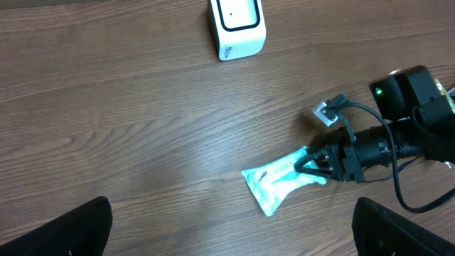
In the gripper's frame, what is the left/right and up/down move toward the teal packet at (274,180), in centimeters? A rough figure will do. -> right 8 / down 20
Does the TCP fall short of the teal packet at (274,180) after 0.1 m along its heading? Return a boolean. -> True
